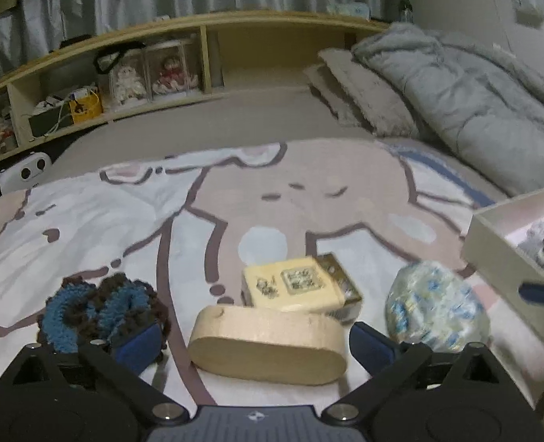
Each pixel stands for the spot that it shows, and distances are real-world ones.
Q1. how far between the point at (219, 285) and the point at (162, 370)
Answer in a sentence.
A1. It's about 8 centimeters.

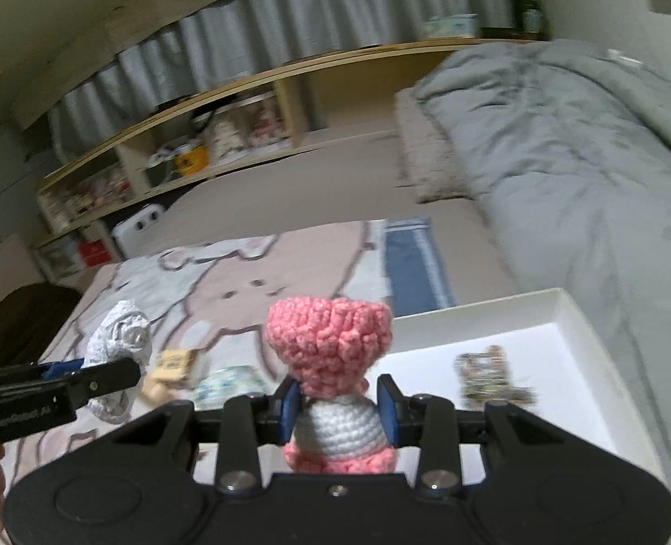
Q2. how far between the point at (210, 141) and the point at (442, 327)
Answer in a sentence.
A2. It's about 116 centimeters.

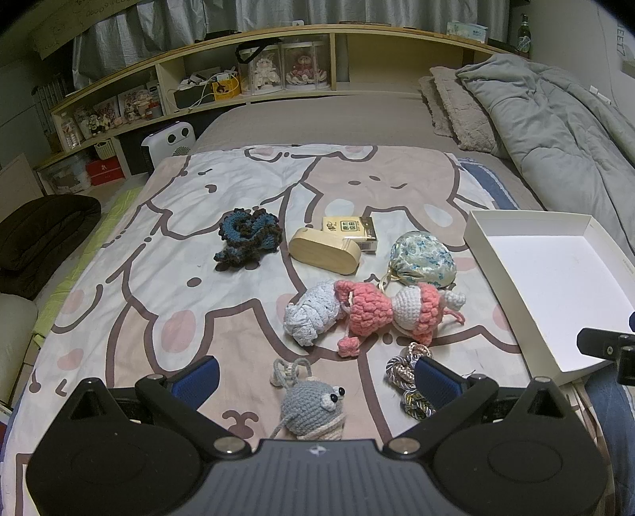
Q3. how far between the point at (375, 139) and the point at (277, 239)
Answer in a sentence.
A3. It's about 50 centimeters.

